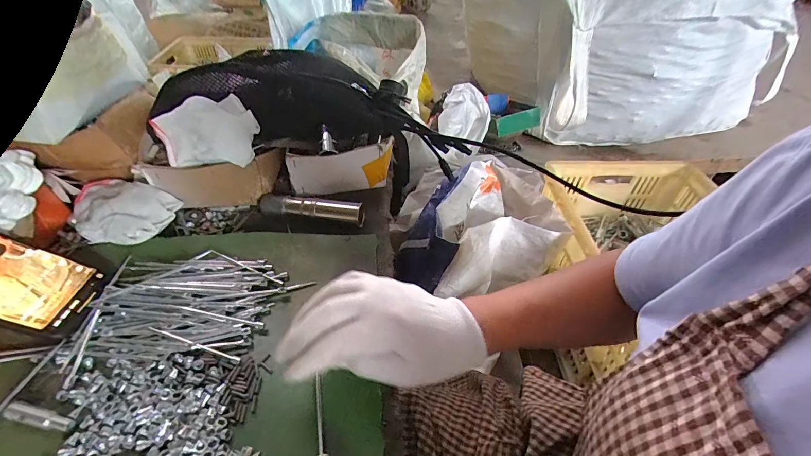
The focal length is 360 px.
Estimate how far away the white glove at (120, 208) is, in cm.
40.1
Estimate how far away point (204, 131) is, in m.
0.392
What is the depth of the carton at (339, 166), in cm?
46.5
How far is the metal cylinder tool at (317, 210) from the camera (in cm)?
43.6
